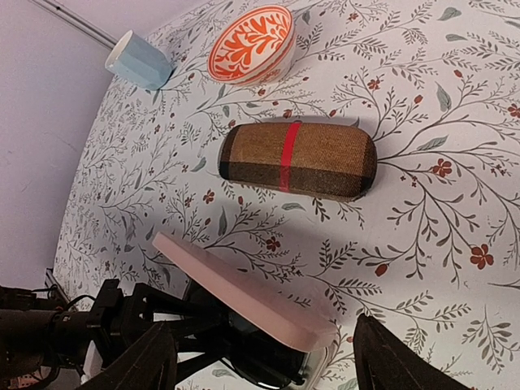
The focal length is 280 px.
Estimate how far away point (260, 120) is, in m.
0.308
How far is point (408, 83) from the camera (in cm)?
22.0
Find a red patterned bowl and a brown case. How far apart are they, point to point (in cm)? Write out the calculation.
Red patterned bowl: at (253, 52), depth: about 32.3 cm
Brown case: at (320, 160), depth: about 20.9 cm
Difference in the image plane: about 16.4 cm
Depth difference = 32.3 - 20.9 = 11.4 cm
Straight-line distance = sqrt(difference in the image plane^2 + depth difference^2) = sqrt(16.4^2 + 11.4^2) = 20.0 cm
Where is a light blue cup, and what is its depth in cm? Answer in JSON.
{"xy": [134, 60], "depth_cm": 39.5}
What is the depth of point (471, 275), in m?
0.154
